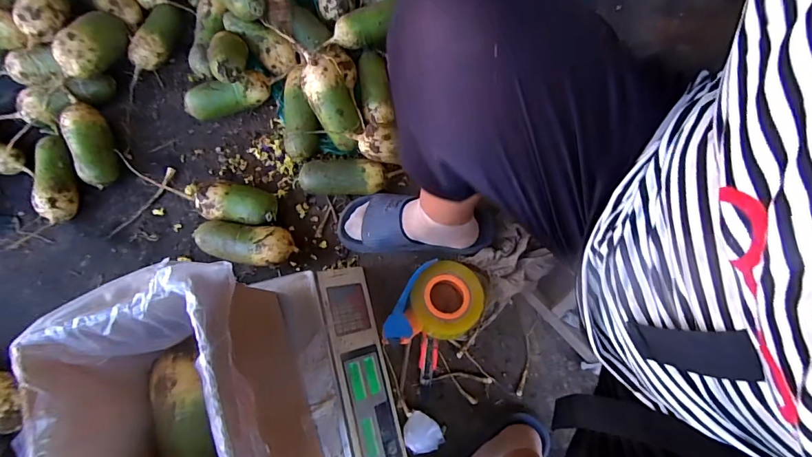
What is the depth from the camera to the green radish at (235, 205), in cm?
73.0
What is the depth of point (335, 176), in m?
0.71
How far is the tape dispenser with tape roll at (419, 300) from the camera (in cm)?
68.5
